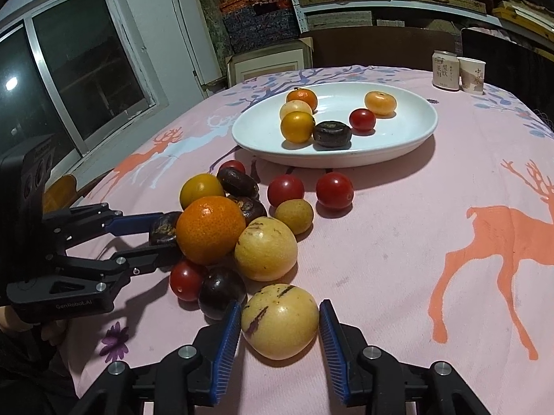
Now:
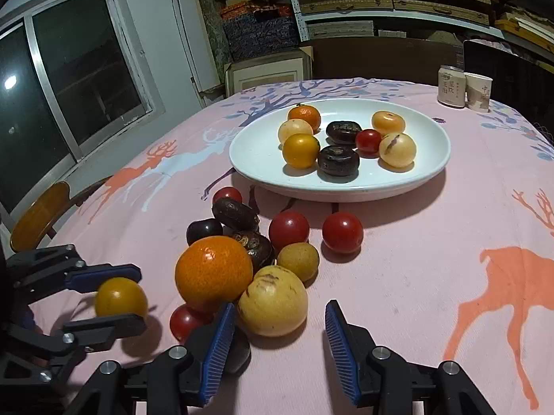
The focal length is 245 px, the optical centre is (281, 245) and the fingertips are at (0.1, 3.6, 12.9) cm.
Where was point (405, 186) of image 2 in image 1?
[392, 150]
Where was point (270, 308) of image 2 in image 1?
[258, 249]
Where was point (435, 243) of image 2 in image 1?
[422, 201]
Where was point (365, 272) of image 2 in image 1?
[355, 224]
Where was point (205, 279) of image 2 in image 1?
[204, 230]
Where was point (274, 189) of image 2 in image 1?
[273, 159]
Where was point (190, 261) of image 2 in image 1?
[190, 216]
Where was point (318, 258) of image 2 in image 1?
[312, 213]
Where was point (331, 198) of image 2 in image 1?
[325, 164]
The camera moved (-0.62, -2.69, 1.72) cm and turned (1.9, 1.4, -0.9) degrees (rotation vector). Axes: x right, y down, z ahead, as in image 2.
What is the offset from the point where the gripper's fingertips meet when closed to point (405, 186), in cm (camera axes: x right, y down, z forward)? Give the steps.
Match in image 1: (392, 150)
Lens distortion: too large to triangulate
Depth ≈ 16.8 cm
Right of the camera ≈ 9.7 cm
Down from the camera ≈ -4.5 cm
Offset = (right, down, depth) - fingertips = (9.7, -4.5, 16.8) - (0.1, 3.6, 12.9) = (9.6, -8.1, 3.9) cm
Would the fingertips close on that exact spot? no
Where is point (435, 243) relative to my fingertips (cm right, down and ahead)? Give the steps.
Match in image 1: (422, 201)
Lens distortion: too large to triangulate
Depth ≈ 16.2 cm
Right of the camera ≈ 11.9 cm
Down from the camera ≈ -0.1 cm
Offset = (right, down, depth) - fingertips = (11.9, -0.1, 16.2) - (0.1, 3.6, 12.9) = (11.8, -3.7, 3.3) cm
Would the fingertips close on that exact spot? no
